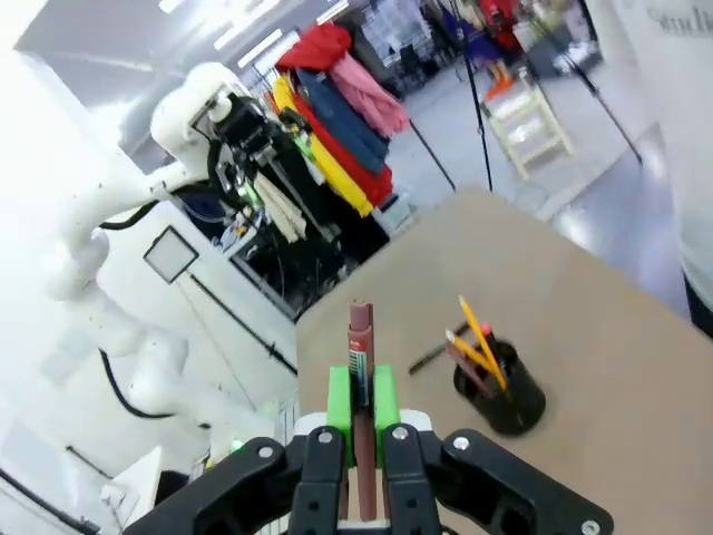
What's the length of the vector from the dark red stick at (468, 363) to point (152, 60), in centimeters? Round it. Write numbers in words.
Four hundred twenty-seven centimetres.
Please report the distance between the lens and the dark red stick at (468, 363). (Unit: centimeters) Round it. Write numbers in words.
Forty-seven centimetres.
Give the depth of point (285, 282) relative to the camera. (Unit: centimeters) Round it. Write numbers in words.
Three hundred forty-nine centimetres.
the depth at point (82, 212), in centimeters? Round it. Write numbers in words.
Sixty-five centimetres.
